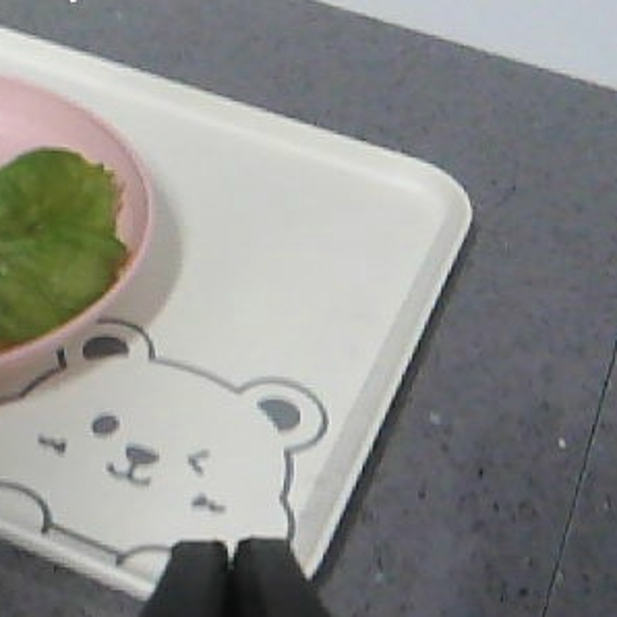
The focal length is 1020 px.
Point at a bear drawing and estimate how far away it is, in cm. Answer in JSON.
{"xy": [125, 452], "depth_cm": 34.8}
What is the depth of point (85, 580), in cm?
31.2
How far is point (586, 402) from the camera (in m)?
0.397
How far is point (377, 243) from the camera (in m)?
0.449
